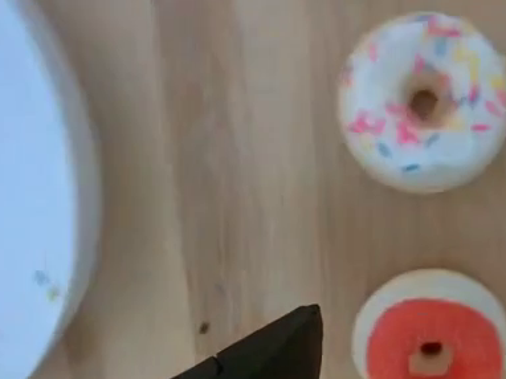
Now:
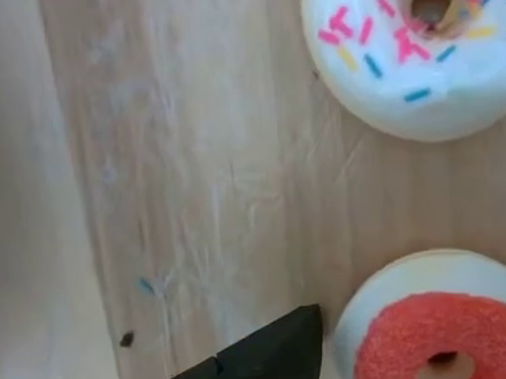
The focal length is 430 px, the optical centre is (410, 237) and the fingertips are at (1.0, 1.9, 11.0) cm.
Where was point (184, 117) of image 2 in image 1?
[253, 170]
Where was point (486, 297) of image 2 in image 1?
[456, 300]
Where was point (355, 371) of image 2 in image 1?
[366, 355]
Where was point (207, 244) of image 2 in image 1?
[264, 258]
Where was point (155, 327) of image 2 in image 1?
[224, 320]
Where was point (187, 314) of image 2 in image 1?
[247, 310]
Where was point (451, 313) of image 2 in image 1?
[431, 311]
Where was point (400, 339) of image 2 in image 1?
[398, 333]
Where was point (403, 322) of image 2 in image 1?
[400, 320]
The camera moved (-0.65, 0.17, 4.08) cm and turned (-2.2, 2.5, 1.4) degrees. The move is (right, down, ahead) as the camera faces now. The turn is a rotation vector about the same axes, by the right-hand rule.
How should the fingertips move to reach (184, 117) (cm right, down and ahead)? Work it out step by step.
Same point in image 1: (253, 170)
Lens distortion: small
Without the rotation = (253, 170) rotated by (2.2, -2.5, -1.4) degrees = (228, 156)
Parallax in x = 228 - 184 = 44 px
Pixels from centre = 228 - 410 = -182 px
Depth = (focal length · move right - pixels from centre · move ahead) / parallax = (430 · (-0.65) - (-182) · 4.08) / 44 = (-279.5 - (-742.56)) / 44 = 463.06 / 44 = 10.5 cm
Right of the camera = (x - centre x) · depth / focal length = (184 - 410) · 10.5 / 430 = -5.5 cm
Down from the camera = (y - centre y) · depth / focal length = (117 - 237) · 10.5 / 430 = -2.9 cm
Offset = (right, down, depth) - fingertips = (-5.5, -2.9, 10.5) - (1.0, 1.9, 11.0) = (-6.5, -4.8, -0.5) cm
Between the fingers? no
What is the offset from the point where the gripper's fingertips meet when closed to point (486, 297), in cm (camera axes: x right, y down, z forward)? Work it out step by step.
Same point in image 1: (456, 300)
Lens distortion: small
Without the rotation = (456, 300) rotated by (2.2, -2.5, -1.4) degrees = (438, 282)
Parallax in x = 438 - 486 = -48 px
Pixels from centre = 438 - 410 = 28 px
Depth = (focal length · move right - pixels from centre · move ahead) / parallax = (430 · (-0.65) - 28 · 4.08) / (-48) = (-279.5 - 114.24) / (-48) = -393.74 / (-48) = 8.2 cm
Right of the camera = (x - centre x) · depth / focal length = (486 - 410) · 8.2 / 430 = 1.4 cm
Down from the camera = (y - centre y) · depth / focal length = (297 - 237) · 8.2 / 430 = 1.1 cm
Offset = (right, down, depth) - fingertips = (1.4, 1.1, 8.2) - (1.0, 1.9, 11.0) = (0.4, -0.8, -2.8) cm
Between the fingers? maybe
